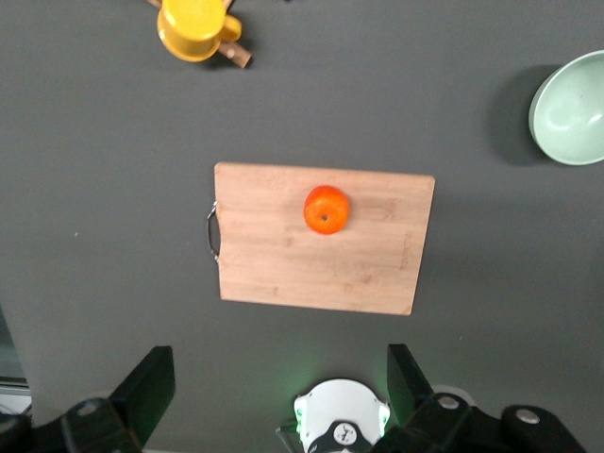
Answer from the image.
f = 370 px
1. If one sentence says the yellow cup is not left of centre and another says the yellow cup is not right of centre, which sentence is correct, the first or the second?
(a) the first
(b) the second
(b)
2. Were this image turned on its side counterclockwise, would the yellow cup be shown above or below the orange @ (326, 205)?
(a) below
(b) above
(a)
